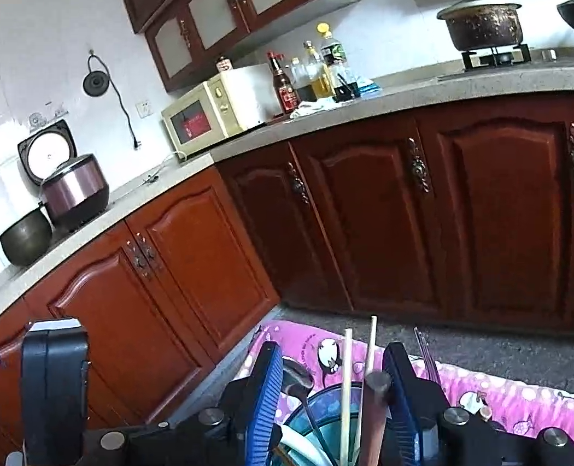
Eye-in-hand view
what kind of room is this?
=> a home kitchen
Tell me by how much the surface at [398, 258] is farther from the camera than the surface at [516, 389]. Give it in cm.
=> 75.9 centimetres
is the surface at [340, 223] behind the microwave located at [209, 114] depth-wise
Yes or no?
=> no
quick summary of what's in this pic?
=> A robot gripper holds its black fingers around sticks and utensils in a blue-green container, with dark red wooden cabinets and a cluttered countertop behind.
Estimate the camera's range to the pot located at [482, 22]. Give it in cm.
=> 62.3 centimetres
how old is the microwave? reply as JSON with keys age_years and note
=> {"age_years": null, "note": "can't tell the age from a photo"}
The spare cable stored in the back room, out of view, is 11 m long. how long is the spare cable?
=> The spare cable is 11 m long.
